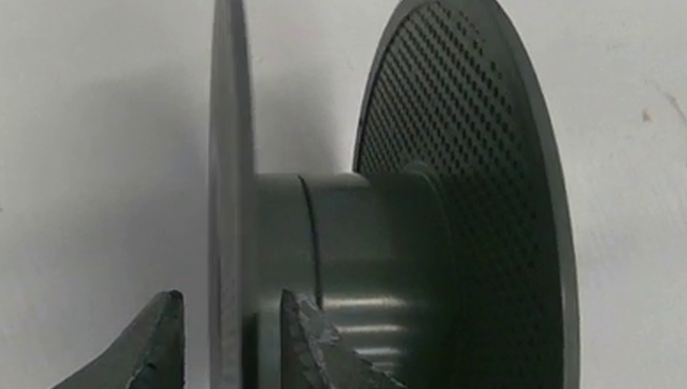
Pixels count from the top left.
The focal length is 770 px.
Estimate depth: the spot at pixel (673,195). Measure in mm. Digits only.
383
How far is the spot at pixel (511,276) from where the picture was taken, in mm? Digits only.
185
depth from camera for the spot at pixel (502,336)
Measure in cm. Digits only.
18.7
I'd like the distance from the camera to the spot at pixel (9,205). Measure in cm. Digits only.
32.0
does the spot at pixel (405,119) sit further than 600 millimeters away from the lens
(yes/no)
no
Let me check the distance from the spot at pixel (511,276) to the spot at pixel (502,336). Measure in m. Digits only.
0.015
